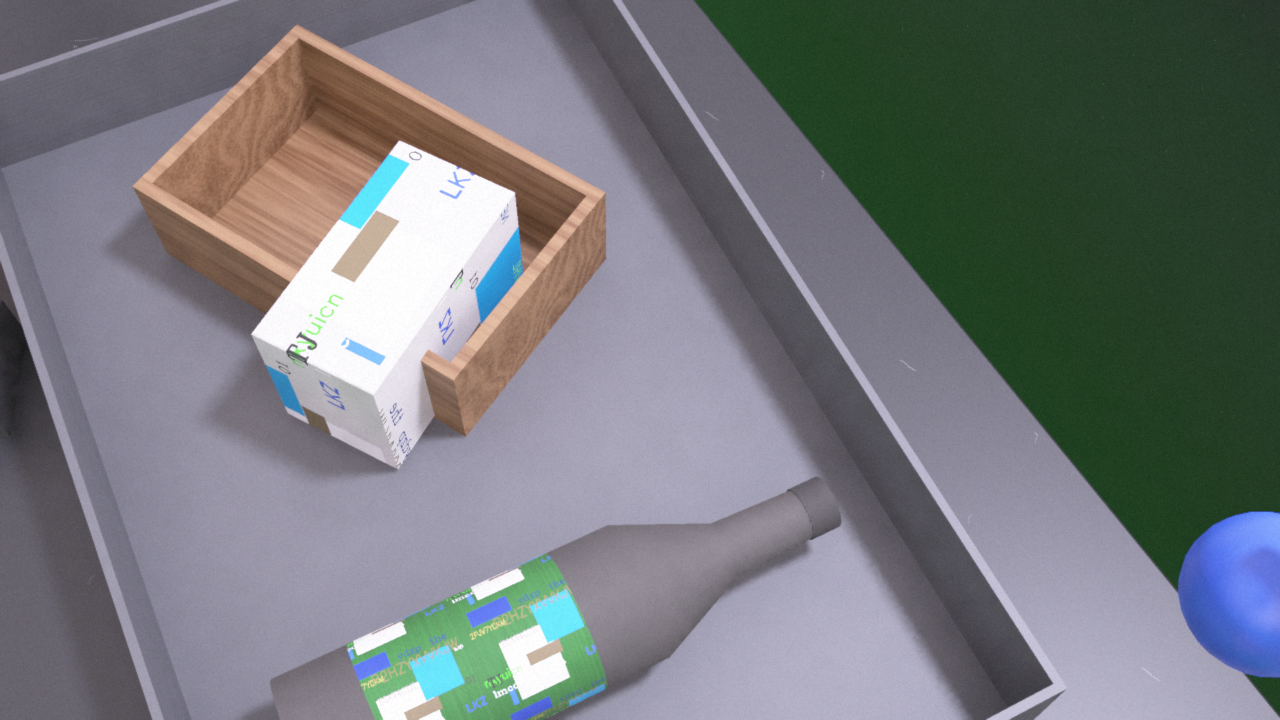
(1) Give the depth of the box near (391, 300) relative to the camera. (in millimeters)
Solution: 739
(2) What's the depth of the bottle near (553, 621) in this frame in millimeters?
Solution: 679
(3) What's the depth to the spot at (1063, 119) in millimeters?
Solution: 1030
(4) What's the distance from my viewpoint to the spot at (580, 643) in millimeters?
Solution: 680
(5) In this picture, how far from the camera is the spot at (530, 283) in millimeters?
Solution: 777
